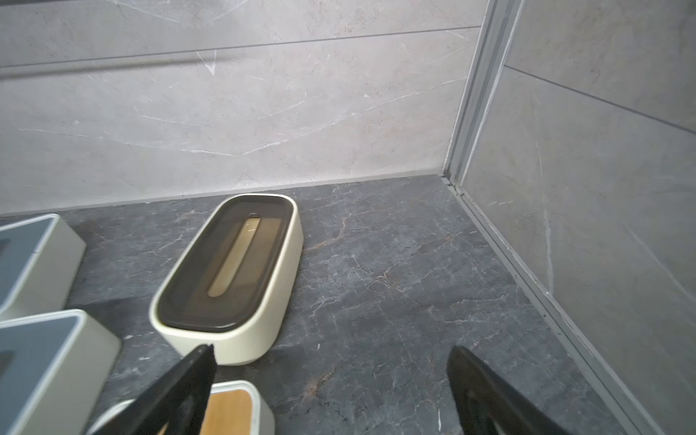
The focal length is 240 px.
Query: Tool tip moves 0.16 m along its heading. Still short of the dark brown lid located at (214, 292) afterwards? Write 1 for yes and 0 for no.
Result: 0
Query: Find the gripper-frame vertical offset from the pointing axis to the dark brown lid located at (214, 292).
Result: 0.084 m down
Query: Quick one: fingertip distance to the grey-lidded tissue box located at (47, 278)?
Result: around 0.448 m
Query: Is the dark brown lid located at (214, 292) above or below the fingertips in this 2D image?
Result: above
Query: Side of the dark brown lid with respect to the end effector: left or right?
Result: left
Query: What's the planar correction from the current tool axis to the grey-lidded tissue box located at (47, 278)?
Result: 0.386 m left / 0.124 m down
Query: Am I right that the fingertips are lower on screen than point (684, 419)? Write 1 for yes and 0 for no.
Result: 0
